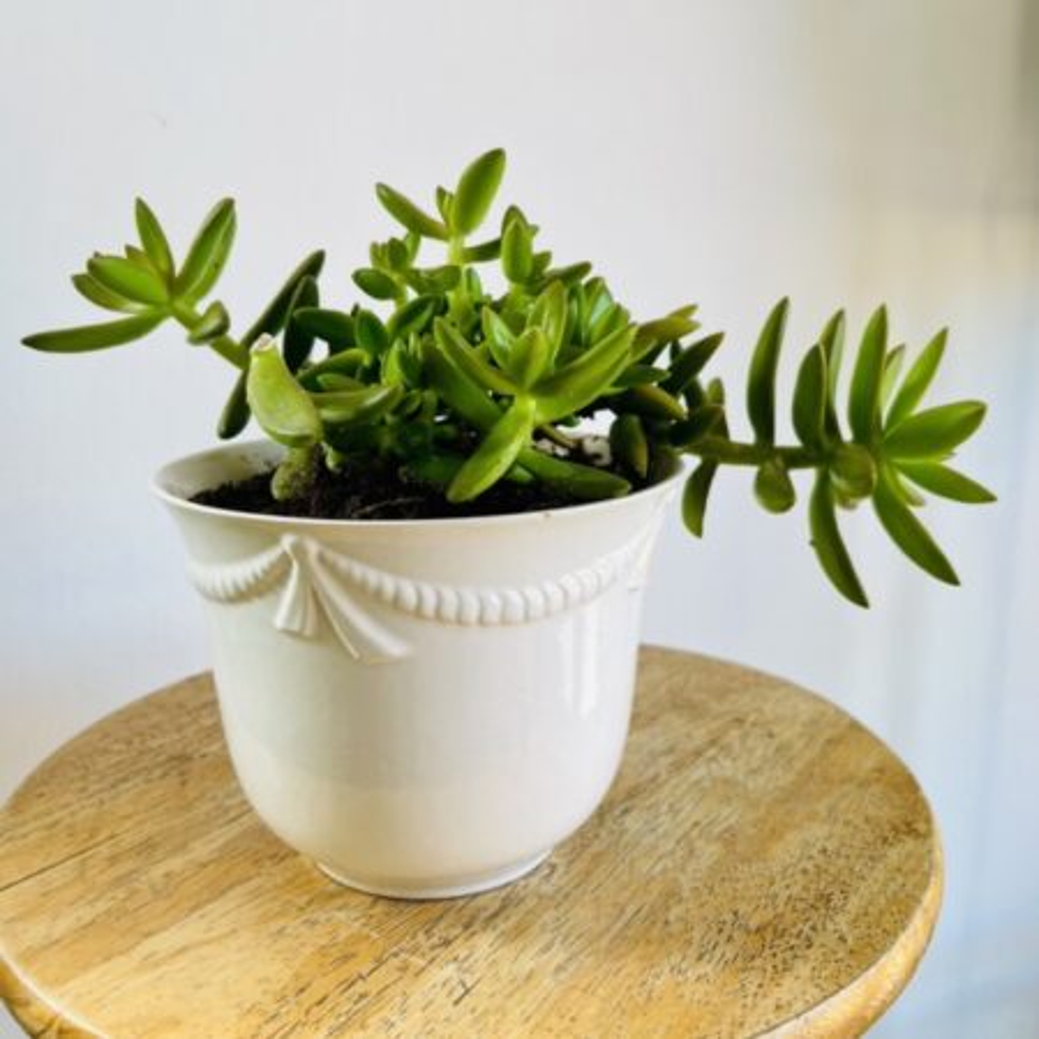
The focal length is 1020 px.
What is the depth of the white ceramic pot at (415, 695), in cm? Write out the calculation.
Opposite edges: (156, 486), (674, 486)
True size ≈ 19.8 cm
Apparent size = 674 - 156 = 518 px
Depth = focal length · true size / apparent size = 1020 · 19.8 / 518 = 39.0 cm
